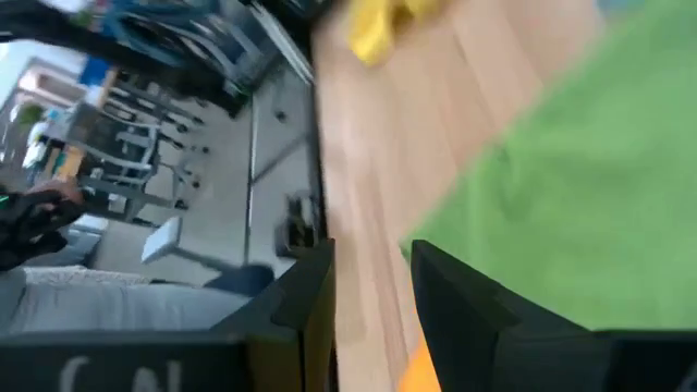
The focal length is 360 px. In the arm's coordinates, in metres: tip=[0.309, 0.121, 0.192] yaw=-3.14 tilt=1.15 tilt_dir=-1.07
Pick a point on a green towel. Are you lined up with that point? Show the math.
Green towel: pixel (567, 216)
Going straight down, the gripper lands at: (590, 340)
Offset right in the image: about 0.015 m (as if seen from straight overhead; perspective puts the point's pixel left of the landing spot)
Offset up in the image: about 0.078 m
Image right, in the arm's axes = (cos(yaw), sin(yaw)) = (cos(-3.14), sin(-3.14)) = (-1.000, -0.002)
Image up, in the arm's axes = (-sin(yaw), cos(yaw)) = (0.002, -1.000)
Move = offset right * image right + offset up * image up = 0.015 * (-1.000, -0.002) + 0.078 * (0.002, -1.000) = (-0.015, -0.078) m
New position = tip + move = (0.309, 0.121) + (-0.015, -0.078) = (0.294, 0.043) m
Distance to move = sqrt((-0.015)^2 + (-0.078)^2) = 0.079 m
Lined up (within 0.02 m)? 0.079 >= 0.02, so no
